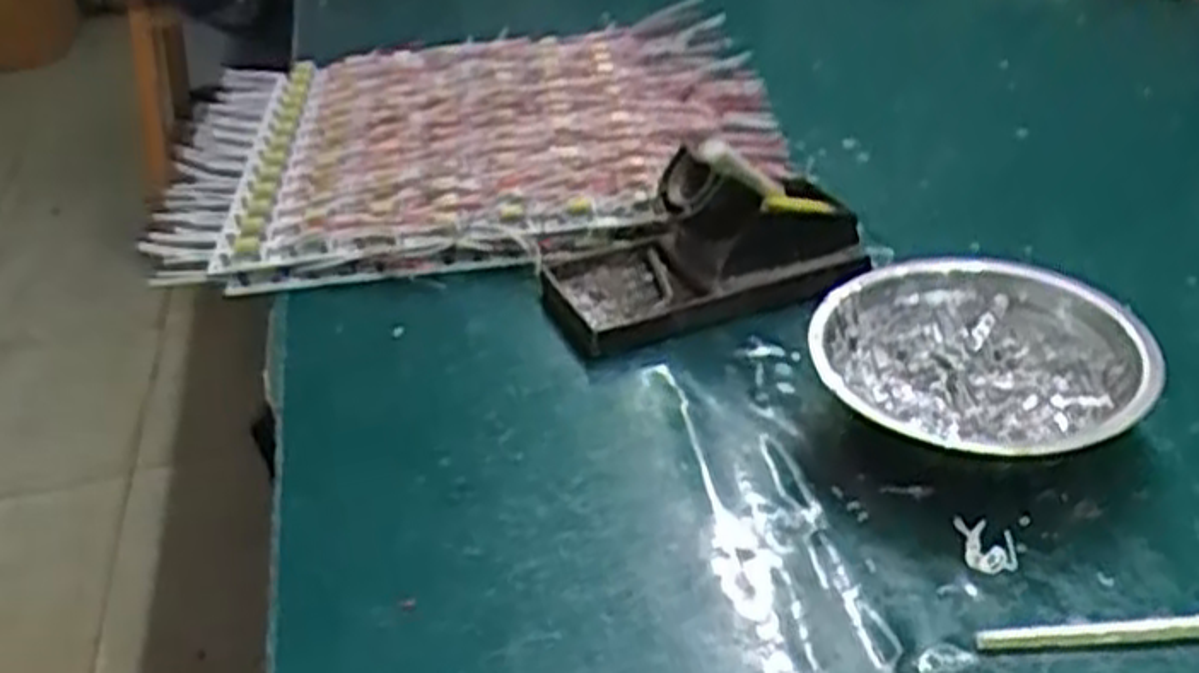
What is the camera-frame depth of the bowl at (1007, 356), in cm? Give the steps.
Edge pixels: (808, 352), (1163, 354)
Physical size across the view ≈ 13.9 cm
Size in the image = √((1163 − 808)² + (354 − 352)²) = 355 px
Focal length ≈ 1160 px
Depth = focal length × physical size ÷ size in the image = 1160 × 13.9 ÷ 355 = 45.4 cm
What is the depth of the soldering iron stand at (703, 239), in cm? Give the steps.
Edge pixels: (541, 304), (855, 215)
Physical size across the view ≈ 15.0 cm
Size in the image = √((855 − 541)² + (304 − 215)²) = 326 px
Depth = focal length × physical size ÷ size in the image = 1160 × 15.0 ÷ 326 = 53.4 cm
